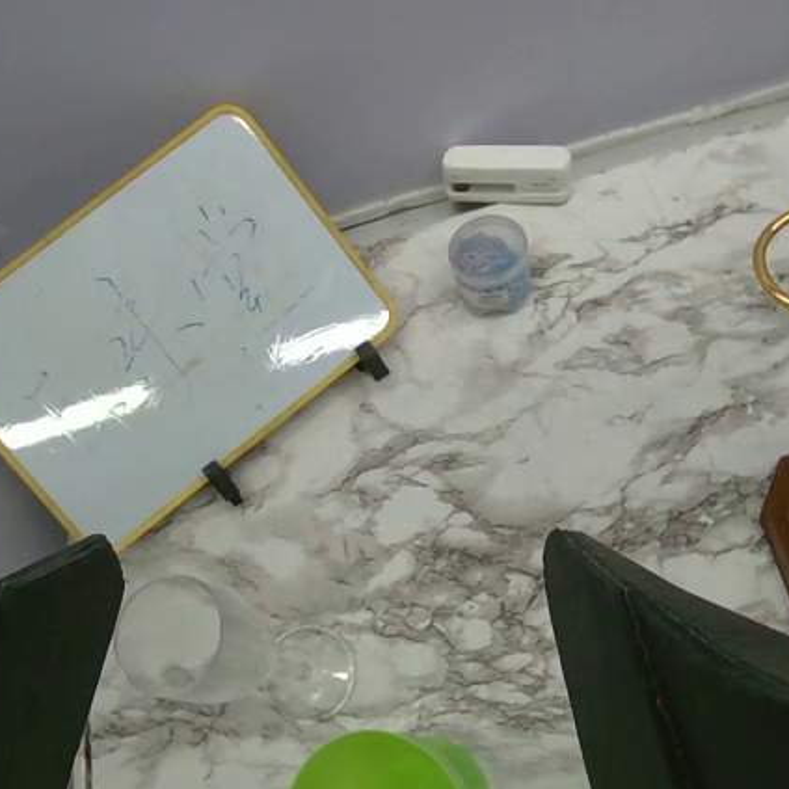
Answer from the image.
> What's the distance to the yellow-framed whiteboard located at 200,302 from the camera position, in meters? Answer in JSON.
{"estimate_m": 0.544}
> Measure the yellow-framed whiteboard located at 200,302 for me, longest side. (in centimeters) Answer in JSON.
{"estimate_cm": 29.7}
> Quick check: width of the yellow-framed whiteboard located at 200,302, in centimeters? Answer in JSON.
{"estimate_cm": 21.2}
